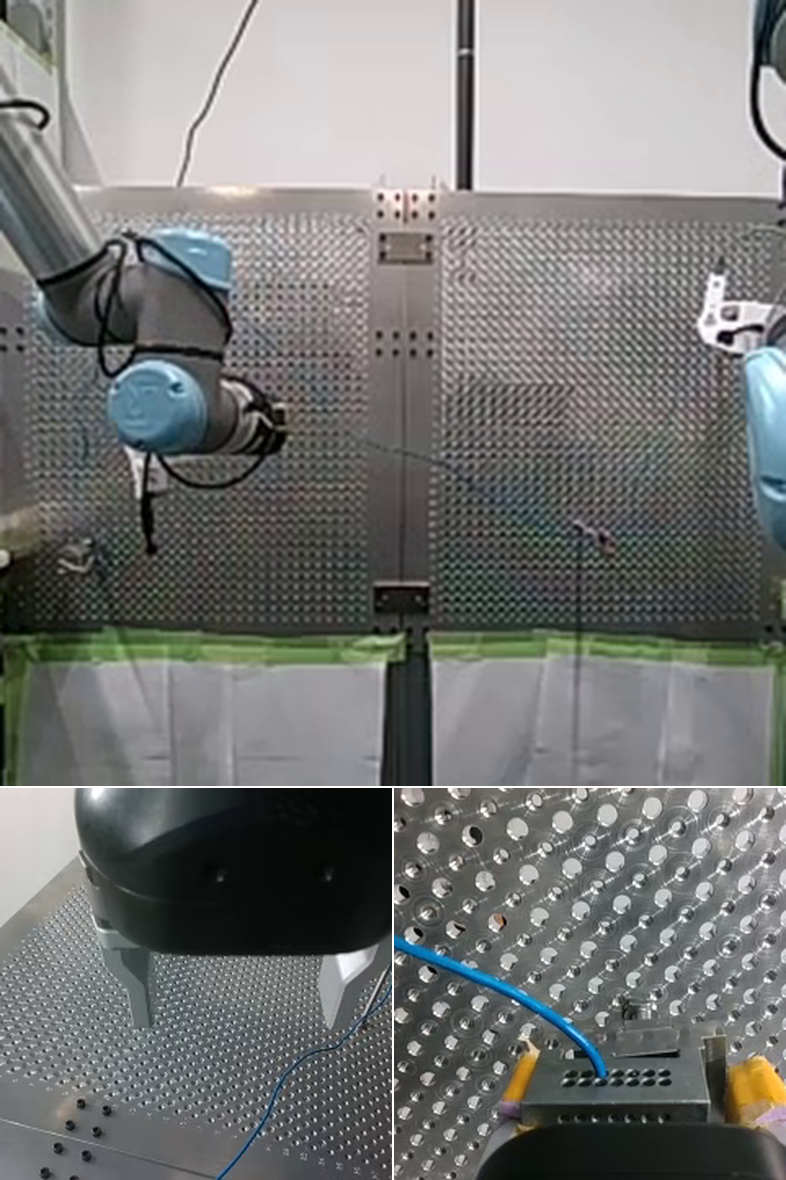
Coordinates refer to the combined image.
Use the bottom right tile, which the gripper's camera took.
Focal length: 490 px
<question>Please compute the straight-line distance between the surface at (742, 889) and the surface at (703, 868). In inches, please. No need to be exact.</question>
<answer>~1 inch</answer>
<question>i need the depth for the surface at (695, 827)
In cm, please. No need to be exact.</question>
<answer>It's about 22 centimetres away.</answer>
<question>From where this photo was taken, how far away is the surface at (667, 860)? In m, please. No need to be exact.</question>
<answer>About 0.23 metres from the camera.</answer>
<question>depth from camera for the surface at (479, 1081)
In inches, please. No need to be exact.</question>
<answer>That's 11 inches.</answer>
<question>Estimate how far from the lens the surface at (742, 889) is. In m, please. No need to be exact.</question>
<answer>Roughly 0.23 metres from the viewpoint.</answer>
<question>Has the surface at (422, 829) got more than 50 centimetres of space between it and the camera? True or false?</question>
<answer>False</answer>
